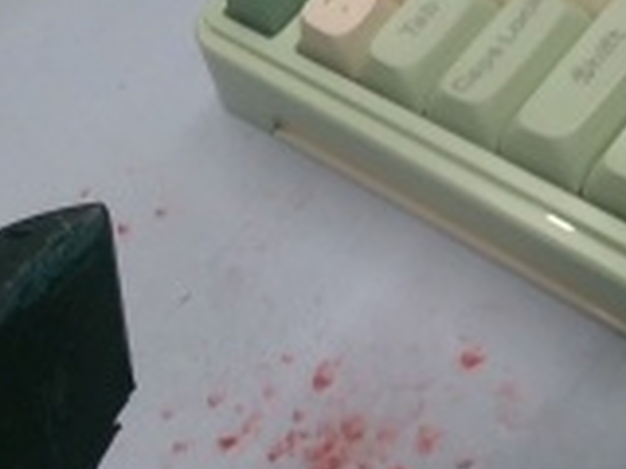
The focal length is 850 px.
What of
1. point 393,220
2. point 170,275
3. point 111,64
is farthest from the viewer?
point 111,64

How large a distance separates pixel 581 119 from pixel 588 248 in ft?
0.071

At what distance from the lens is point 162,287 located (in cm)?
21.3

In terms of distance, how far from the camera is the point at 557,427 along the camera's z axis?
14.5cm

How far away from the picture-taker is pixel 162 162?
240 millimetres

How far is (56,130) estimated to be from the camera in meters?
0.273

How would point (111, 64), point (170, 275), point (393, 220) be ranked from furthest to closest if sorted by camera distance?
point (111, 64)
point (170, 275)
point (393, 220)

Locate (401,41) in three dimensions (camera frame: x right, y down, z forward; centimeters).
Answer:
(1.8, -3.8, 16.9)

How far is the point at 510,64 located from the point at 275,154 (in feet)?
0.262

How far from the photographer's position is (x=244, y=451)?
17.5 cm

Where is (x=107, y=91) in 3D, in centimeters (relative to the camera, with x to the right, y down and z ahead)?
(-6.1, -4.3, 27.1)

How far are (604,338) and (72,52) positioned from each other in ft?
0.683

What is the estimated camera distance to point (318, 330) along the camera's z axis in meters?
0.183

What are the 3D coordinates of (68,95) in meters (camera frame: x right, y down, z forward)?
(-0.075, -0.043, 0.281)

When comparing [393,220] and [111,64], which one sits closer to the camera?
[393,220]

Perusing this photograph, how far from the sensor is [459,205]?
6.38 inches

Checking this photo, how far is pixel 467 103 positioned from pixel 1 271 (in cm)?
9.3

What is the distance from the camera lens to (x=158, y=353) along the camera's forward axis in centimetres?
20.2

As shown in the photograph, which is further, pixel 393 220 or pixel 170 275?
pixel 170 275

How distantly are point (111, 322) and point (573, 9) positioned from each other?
10.4cm

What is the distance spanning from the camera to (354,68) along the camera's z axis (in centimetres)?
17.8

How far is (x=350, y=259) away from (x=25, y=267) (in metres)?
0.107
